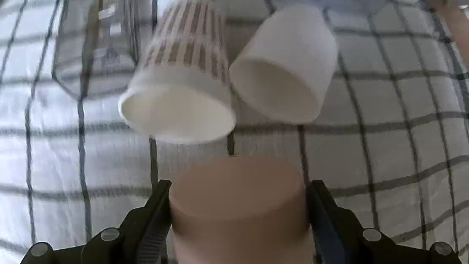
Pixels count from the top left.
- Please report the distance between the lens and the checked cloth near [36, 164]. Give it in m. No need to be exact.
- 0.17 metres
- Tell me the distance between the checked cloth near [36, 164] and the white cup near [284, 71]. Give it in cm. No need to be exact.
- 21 centimetres
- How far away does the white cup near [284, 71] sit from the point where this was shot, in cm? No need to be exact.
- 15 centimetres
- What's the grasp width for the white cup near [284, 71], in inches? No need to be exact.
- 2 inches
